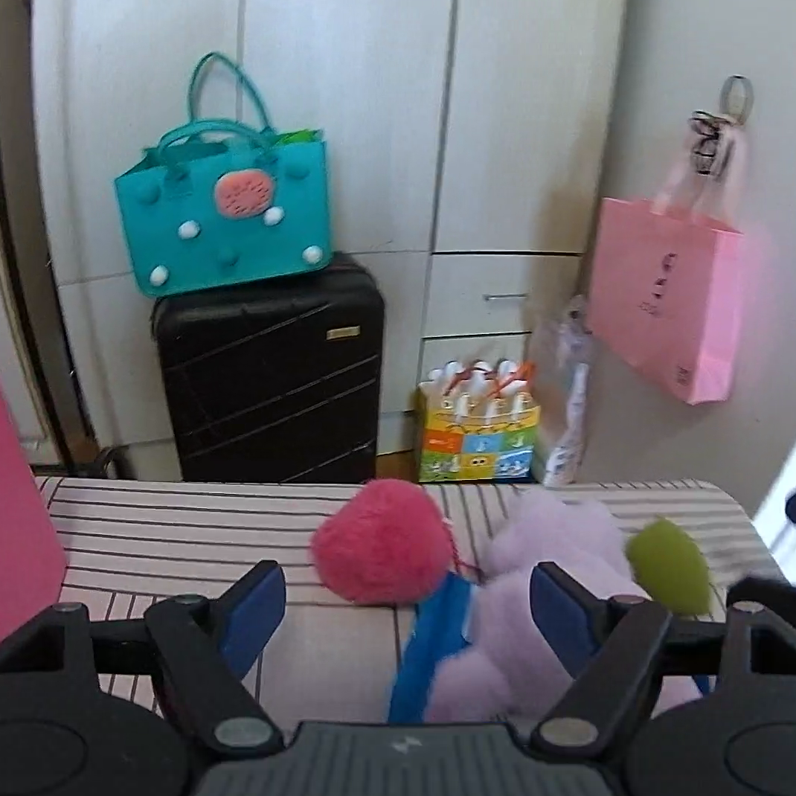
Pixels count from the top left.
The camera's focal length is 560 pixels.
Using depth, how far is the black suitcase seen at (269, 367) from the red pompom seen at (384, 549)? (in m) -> 0.64 m
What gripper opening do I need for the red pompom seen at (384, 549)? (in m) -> 0.06 m
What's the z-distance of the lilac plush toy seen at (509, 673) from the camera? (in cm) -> 17 cm
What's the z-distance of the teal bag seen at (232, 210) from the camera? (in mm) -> 676 mm
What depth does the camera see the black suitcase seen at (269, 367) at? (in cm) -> 81 cm
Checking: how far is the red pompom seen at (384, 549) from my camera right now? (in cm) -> 22 cm
